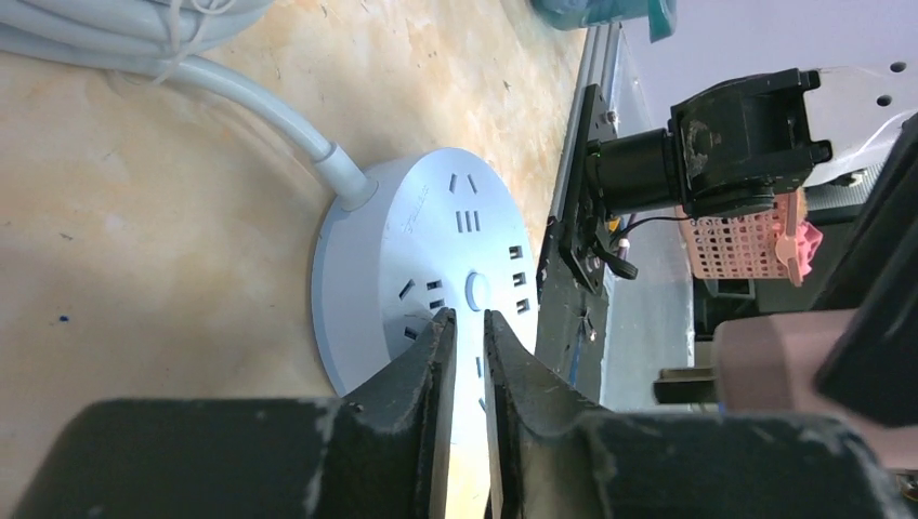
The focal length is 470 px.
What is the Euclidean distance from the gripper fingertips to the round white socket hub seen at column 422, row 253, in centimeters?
Around 2.5 cm to the round white socket hub seen at column 422, row 253.
